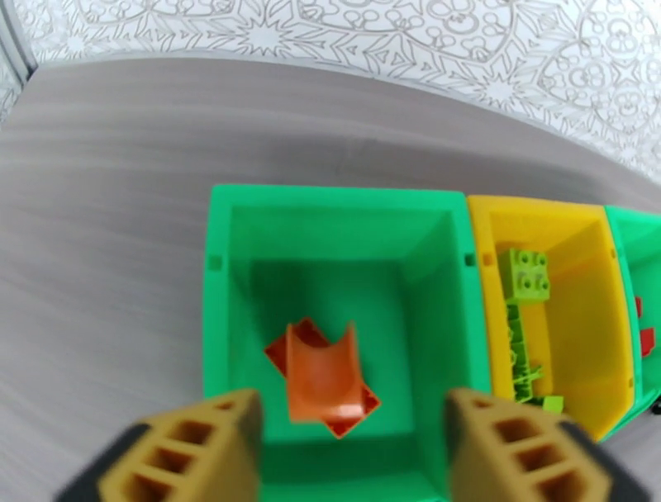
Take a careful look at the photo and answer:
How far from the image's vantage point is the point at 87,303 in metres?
0.179

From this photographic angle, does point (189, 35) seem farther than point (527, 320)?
Yes

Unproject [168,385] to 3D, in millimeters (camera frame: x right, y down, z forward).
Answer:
(-109, 90, 176)

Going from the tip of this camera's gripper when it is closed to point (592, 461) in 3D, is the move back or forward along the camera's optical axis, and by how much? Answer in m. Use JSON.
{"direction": "back", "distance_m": 0.049}

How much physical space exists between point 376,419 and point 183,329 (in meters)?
0.131

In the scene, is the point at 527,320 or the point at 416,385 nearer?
the point at 416,385

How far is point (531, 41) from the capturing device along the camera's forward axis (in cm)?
24.2

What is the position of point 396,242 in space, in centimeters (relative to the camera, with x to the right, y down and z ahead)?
(2.9, 0.1, 19.6)

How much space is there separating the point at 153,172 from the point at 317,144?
12.6 cm

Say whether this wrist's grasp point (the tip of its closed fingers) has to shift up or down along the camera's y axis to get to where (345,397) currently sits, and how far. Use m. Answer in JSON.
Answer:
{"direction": "down", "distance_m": 0.022}

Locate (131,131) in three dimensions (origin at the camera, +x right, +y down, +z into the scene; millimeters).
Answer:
(-174, -88, 227)

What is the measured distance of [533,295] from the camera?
191 mm

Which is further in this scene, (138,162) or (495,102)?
(495,102)

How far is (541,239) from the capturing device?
0.690ft

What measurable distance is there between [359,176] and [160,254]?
0.493 feet

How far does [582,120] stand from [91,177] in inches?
19.90

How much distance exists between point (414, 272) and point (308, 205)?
87 millimetres

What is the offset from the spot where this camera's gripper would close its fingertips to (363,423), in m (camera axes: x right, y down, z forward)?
(0.009, 0.064, 0.098)

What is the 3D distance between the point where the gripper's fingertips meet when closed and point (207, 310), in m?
0.069

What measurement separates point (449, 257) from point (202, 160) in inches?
7.13

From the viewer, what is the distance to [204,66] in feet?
0.850

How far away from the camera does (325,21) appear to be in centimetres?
25.9

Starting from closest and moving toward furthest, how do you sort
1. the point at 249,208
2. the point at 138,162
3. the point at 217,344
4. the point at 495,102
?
the point at 217,344
the point at 249,208
the point at 138,162
the point at 495,102

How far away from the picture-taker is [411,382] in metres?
0.199

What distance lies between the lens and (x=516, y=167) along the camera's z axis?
282 mm

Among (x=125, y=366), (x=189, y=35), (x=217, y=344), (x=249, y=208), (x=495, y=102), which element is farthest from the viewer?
(x=495, y=102)

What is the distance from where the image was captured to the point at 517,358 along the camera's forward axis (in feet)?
0.638
